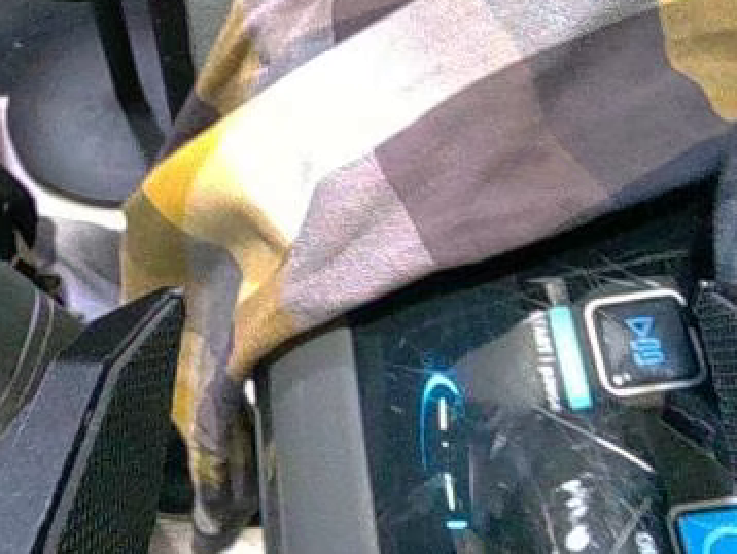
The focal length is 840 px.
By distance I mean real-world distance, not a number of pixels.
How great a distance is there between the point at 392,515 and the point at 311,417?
0.084 feet

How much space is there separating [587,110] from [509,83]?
1.6 centimetres

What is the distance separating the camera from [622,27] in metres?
0.157

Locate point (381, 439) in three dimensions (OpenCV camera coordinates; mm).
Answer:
(3, 31, 161)

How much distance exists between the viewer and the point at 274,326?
6.98 inches

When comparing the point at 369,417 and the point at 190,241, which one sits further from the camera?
the point at 190,241

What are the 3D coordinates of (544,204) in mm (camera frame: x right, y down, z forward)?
(33, -14, 158)

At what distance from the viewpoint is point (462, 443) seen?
0.155 m

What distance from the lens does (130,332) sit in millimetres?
98

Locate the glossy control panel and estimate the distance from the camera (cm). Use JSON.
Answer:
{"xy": [585, 507], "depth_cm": 14.2}

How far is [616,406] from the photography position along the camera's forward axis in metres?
0.145

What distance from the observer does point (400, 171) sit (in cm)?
16.3

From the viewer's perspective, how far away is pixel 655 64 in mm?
157

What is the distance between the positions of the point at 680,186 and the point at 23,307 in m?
0.380

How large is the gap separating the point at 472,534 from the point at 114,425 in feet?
0.275

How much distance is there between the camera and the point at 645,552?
13.4 centimetres

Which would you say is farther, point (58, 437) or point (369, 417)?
point (369, 417)

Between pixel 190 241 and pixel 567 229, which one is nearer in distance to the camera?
pixel 567 229
